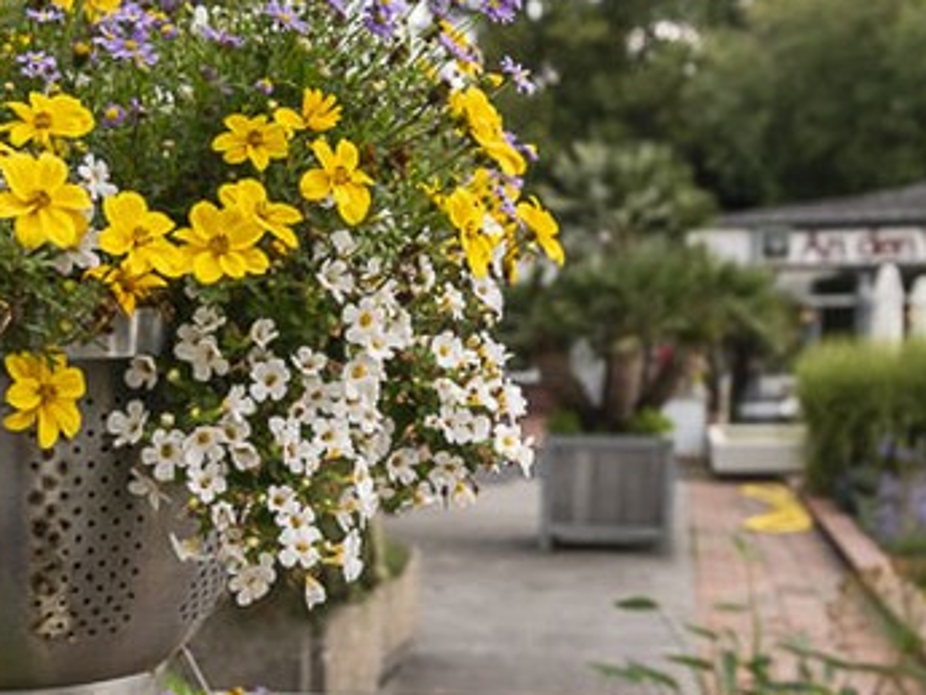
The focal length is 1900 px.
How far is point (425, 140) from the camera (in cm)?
110.3
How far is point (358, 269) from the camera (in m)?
1.064
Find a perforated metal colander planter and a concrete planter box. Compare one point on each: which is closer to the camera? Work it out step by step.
Perforated metal colander planter: pixel (17, 572), depth ≈ 107.0 cm
Concrete planter box: pixel (315, 639), depth ≈ 441.2 cm
Compare the depths: 107.0 < 441.2
Closer to the camera: perforated metal colander planter
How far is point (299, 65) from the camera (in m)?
1.060
